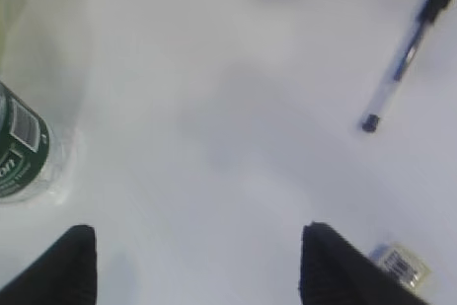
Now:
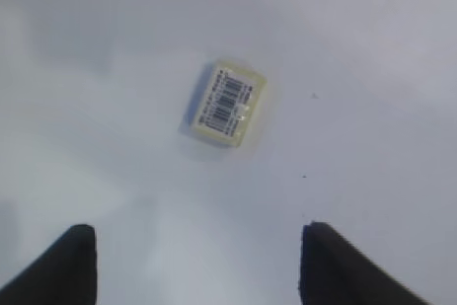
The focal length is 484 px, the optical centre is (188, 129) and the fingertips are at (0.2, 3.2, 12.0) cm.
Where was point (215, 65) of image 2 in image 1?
[390, 246]
